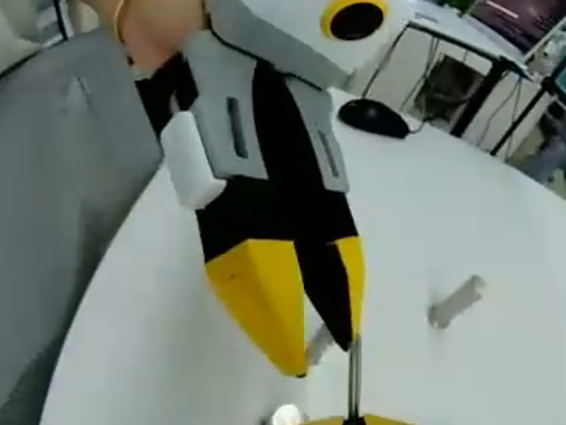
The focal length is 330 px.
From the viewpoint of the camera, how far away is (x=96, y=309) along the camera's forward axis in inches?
8.70

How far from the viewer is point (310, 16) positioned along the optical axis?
4.39 inches

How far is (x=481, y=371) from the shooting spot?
0.237 meters

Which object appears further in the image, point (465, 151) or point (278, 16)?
point (465, 151)

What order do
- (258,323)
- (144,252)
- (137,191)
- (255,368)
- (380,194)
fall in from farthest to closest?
(380,194)
(137,191)
(144,252)
(255,368)
(258,323)

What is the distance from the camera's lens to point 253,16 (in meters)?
0.108

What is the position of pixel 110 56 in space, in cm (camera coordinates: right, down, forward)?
(-16.9, -15.4, 25.8)

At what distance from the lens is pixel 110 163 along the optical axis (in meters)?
0.283

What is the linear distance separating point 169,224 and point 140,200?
0.044 m

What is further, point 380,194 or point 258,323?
point 380,194

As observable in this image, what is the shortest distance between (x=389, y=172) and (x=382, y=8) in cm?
31.2

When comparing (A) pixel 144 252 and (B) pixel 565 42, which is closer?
(A) pixel 144 252

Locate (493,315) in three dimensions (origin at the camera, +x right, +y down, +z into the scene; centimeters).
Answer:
(22.3, 10.5, 28.5)

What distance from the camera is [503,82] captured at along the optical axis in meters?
1.535

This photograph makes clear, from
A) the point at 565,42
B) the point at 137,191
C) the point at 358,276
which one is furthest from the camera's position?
the point at 565,42

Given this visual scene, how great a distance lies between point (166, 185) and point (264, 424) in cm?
23.6

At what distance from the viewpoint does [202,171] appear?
0.350 feet

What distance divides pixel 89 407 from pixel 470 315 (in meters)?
0.350

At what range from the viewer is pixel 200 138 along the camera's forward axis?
10.9cm

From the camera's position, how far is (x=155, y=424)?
0.175 meters

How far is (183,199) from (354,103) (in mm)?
396

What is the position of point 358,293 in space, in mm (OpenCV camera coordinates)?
(31, 34, 131)

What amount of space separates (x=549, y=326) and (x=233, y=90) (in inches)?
16.69
